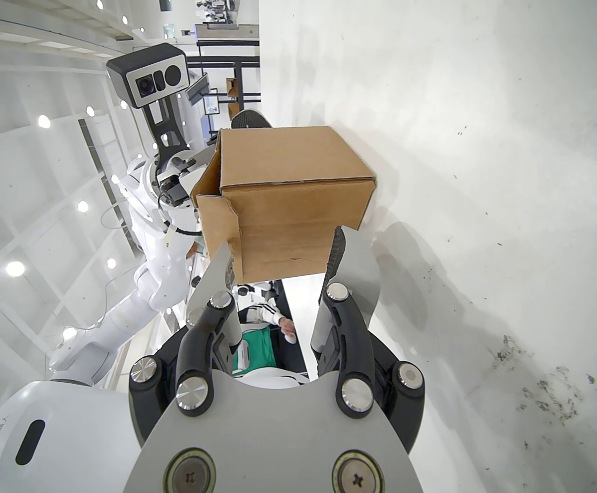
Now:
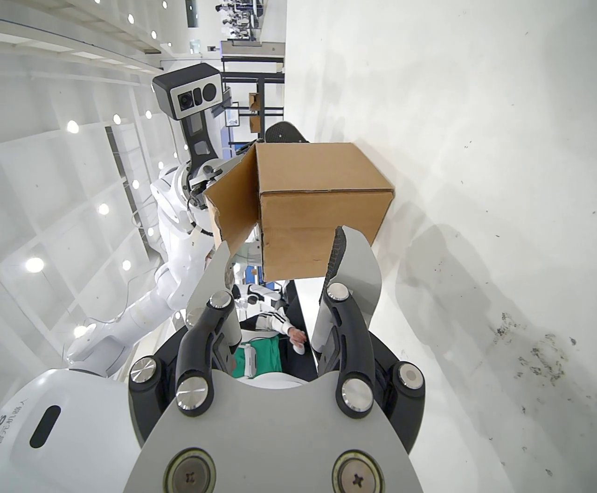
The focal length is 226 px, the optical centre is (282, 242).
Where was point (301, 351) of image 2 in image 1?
[293, 340]
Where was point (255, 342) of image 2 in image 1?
[247, 334]
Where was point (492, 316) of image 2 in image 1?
[491, 337]
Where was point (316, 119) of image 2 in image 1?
[292, 104]
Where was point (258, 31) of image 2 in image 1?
[234, 14]
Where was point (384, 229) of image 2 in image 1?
[366, 223]
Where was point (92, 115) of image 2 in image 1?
[63, 108]
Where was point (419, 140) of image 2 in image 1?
[403, 124]
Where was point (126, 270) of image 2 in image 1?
[112, 268]
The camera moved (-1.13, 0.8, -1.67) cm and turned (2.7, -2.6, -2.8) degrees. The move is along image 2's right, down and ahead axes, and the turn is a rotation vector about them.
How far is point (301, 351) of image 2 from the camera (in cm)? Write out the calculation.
In image 1: (293, 340)
Lens distortion: small
Without the rotation = (293, 340) rotated by (-2.7, 2.6, 2.8) degrees = (298, 354)
Shift in x = 298 - 301 = -3 px, too small to triangulate
Depth by eye ≈ 118.8 cm
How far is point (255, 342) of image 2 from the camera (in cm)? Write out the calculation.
In image 1: (247, 334)
Lens distortion: small
Without the rotation = (247, 334) rotated by (-2.7, 2.6, 2.8) degrees = (252, 344)
Shift in x = 252 - 255 = -3 px, too small to triangulate
Depth by eye ≈ 133.5 cm
